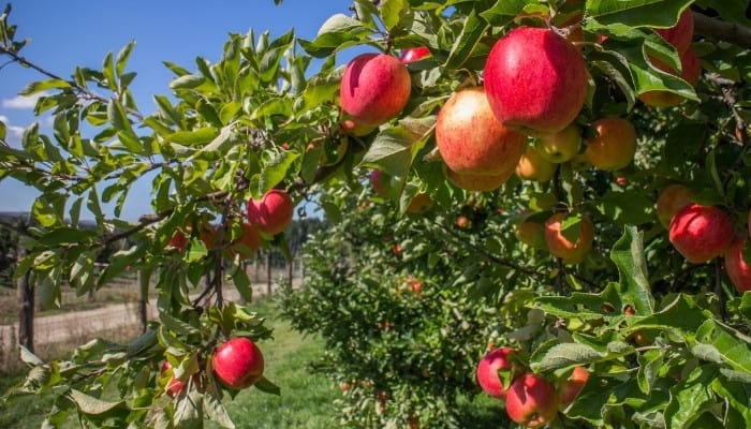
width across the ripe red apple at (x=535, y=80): 0.078 m.
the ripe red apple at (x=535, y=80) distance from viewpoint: 0.521 m.
